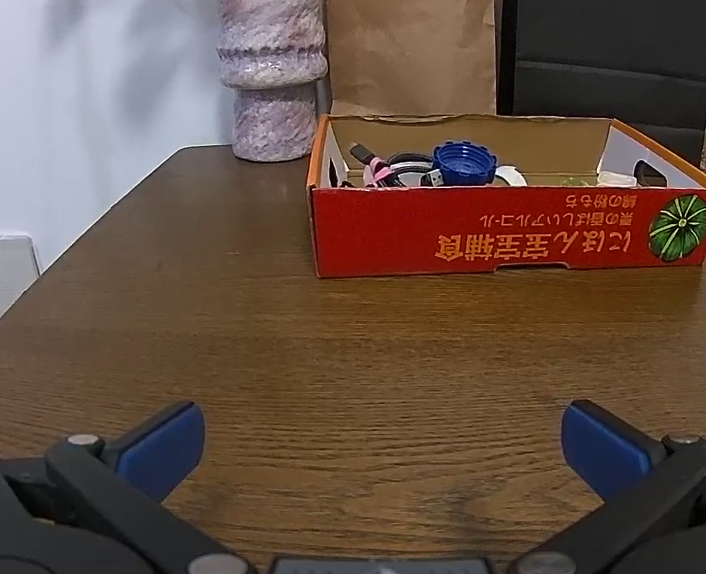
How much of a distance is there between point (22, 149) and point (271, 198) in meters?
0.542

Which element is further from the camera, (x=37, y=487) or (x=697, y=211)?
(x=697, y=211)

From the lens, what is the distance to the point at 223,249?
456 millimetres

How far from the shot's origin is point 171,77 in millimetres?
723

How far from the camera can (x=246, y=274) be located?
42.0 centimetres

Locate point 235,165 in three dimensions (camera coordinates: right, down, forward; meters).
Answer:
(-0.140, -0.143, 0.649)

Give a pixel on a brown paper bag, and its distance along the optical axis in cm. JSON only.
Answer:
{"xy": [410, 28], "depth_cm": 60.5}

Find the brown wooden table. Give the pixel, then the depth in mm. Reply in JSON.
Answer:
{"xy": [388, 352], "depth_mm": 330}

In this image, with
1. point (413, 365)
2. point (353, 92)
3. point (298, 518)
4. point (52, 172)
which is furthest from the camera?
point (52, 172)

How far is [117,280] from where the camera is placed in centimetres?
41.9

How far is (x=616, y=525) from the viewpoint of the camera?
68 millimetres

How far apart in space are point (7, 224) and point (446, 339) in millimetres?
872

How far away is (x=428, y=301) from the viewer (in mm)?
376

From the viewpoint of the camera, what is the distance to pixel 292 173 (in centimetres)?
61.4

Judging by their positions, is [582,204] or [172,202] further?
[172,202]

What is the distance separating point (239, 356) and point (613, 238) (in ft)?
0.923

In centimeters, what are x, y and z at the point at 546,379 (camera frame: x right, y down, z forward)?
(10.8, 5.3, 30.0)

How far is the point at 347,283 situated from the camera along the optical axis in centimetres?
40.1

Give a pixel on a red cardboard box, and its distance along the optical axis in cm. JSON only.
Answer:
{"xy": [508, 235], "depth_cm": 38.7}

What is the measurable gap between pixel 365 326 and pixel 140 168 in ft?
1.927

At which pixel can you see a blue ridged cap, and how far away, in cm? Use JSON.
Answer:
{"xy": [465, 160], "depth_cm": 44.0}

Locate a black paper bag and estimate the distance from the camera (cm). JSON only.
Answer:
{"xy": [610, 17], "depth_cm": 52.8}
